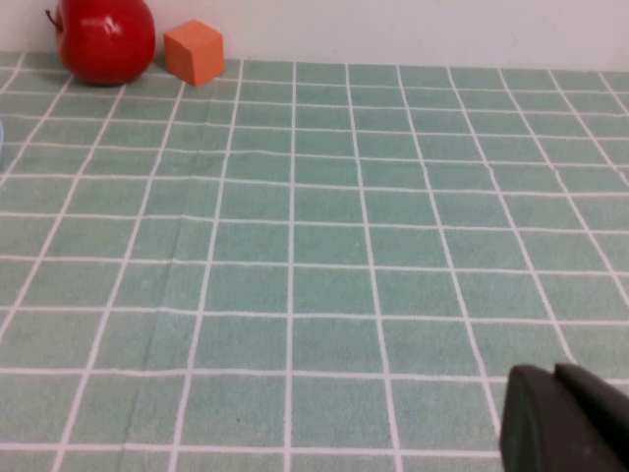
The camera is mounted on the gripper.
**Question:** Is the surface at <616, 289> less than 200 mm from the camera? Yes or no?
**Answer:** no

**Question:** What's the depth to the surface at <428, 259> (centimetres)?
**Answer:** 37.2 cm

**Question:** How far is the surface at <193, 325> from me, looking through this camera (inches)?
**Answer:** 12.5 in

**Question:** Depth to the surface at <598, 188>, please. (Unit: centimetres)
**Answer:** 44.0 cm

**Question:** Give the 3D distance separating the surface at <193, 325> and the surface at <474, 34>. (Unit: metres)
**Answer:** 0.411 m

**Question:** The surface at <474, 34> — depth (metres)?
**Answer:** 0.567 m

